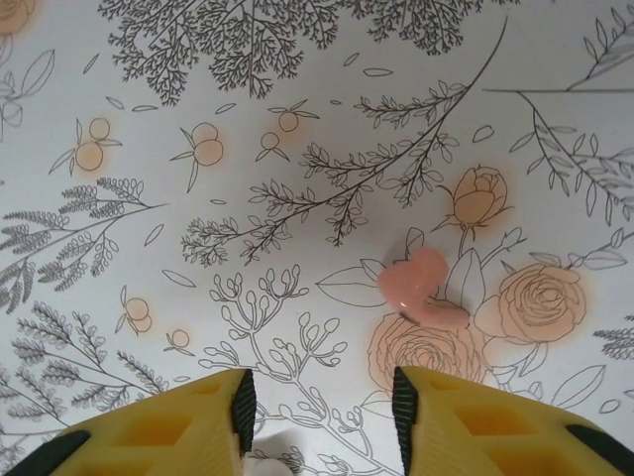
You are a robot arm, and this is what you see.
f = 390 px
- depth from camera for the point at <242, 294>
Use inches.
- 5.5 in
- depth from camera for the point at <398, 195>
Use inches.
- 5.0 in
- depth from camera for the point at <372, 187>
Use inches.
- 5.1 in
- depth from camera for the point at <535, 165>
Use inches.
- 4.7 in
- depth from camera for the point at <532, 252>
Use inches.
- 4.8 in
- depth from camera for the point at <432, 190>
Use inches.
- 5.0 in
